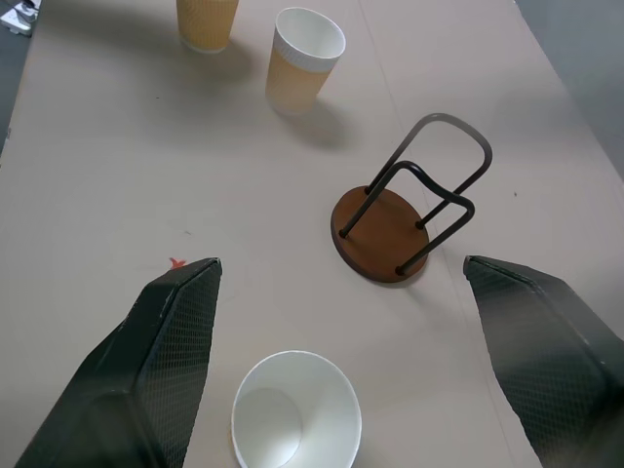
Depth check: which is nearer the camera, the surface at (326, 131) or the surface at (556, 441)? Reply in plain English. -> Should be the surface at (556, 441).
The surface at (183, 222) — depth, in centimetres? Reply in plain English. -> That's 32.5 centimeters.
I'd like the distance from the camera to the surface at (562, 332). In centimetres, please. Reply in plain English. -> The depth is 6.7 centimeters.
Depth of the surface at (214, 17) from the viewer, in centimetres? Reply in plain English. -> The depth is 39.4 centimeters.
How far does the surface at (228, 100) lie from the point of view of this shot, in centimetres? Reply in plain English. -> It's 40.2 centimeters away.
